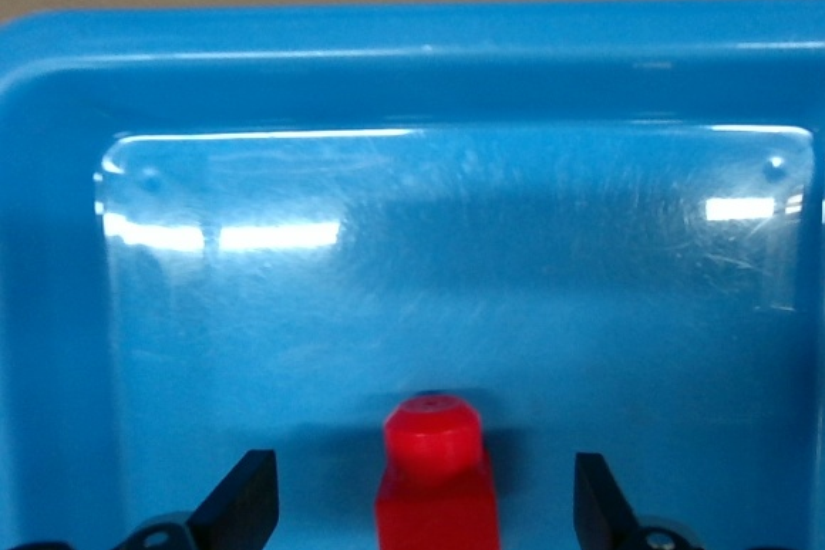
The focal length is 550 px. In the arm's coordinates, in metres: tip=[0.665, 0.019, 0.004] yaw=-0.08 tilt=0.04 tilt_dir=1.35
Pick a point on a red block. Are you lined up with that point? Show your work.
Red block: at (438, 502)
Spot straight below the gripper: (425, 490)
Error right in the image ~ 0.006 m
Error up in the image ~ 0.006 m, after correcting for the viewing angle (in raw pixels, the point is below the landing spot)
Image right, in the arm's axes = (cos(yaw), sin(yaw)) = (cos(-0.08), sin(-0.08)) = (0.997, -0.080)
Image up, in the arm's axes = (-sin(yaw), cos(yaw)) = (0.080, 0.997)
Move = error right * image right + error up * image up = 0.006 * (0.997, -0.080) + 0.006 * (0.080, 0.997) = (0.006, 0.006) m
Goal = tip + move = (0.665, 0.019) + (0.006, 0.006) = (0.671, 0.025) m
Length of the move = sqrt(0.006**2 + 0.006**2) = 0.008 m
Lined up (within 0.02 m)? 0.008 < 0.02, so yes
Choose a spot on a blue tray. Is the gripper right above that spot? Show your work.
Blue tray: at (57, 289)
Spot straight below the gripper: (425, 490)
Error right in the image ~ -0.099 m
Error up in the image ~ 0.062 m
Image right, in the arm's axes = (cos(yaw), sin(yaw)) = (cos(-0.08), sin(-0.08)) = (0.997, -0.080)
Image up, in the arm's axes = (-sin(yaw), cos(yaw)) = (0.080, 0.997)
Move = error right * image right + error up * image up = -0.099 * (0.997, -0.080) + 0.062 * (0.080, 0.997) = (-0.094, 0.070) m
Goal = tip + move = (0.665, 0.019) + (-0.094, 0.070) = (0.571, 0.089) m
Length of the move = sqrt((-0.094)**2 + 0.070**2) = 0.117 m
Lined up (within 0.02 m)? 0.117 >= 0.02, so no
